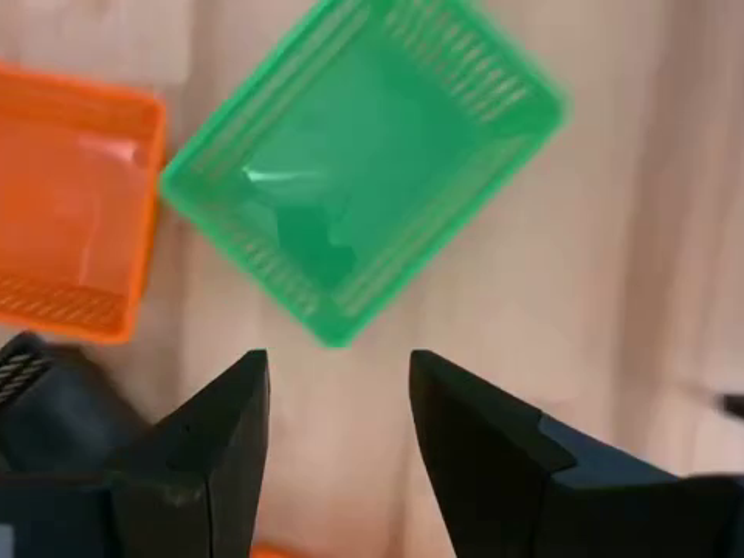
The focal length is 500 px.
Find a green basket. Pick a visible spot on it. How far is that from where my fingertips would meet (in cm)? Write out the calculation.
Where the fingertips would meet: at (348, 366), depth ≈ 10.9 cm
Green basket: at (357, 171), depth ≈ 27.3 cm
Ahead = object depth - fingertip depth = 27.3 - 10.9 = 16.4 cm
Right of the fingertips ≈ 2.1 cm
Down from the fingertips ≈ -7.8 cm
Total distance = √(ahead² + right² + down²) = √(16.4² + 2.1² + (-7.8)²) = 18.3 cm
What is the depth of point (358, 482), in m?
0.294
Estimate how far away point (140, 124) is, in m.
0.247
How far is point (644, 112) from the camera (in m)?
0.269
